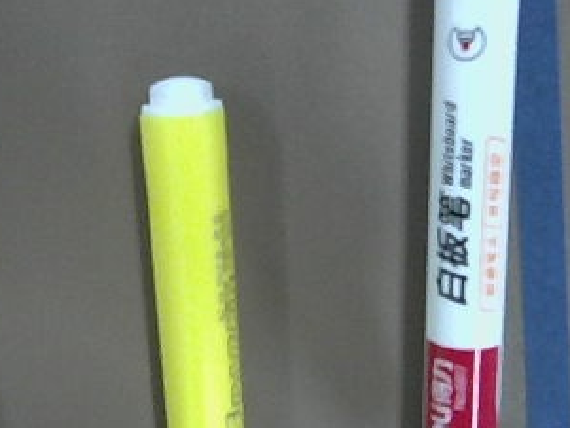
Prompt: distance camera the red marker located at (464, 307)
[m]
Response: I'd estimate 0.171 m.

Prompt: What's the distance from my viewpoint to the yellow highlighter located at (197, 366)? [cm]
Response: It's about 17.1 cm away.

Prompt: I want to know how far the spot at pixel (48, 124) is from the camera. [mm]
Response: Roughly 172 mm.

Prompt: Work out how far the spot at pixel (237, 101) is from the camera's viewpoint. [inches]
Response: About 6.9 in from the camera.

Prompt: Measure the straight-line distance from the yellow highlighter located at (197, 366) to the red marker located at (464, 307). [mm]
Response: I get 53 mm.

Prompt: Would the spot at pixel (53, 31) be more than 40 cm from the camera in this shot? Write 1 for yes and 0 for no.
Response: 0

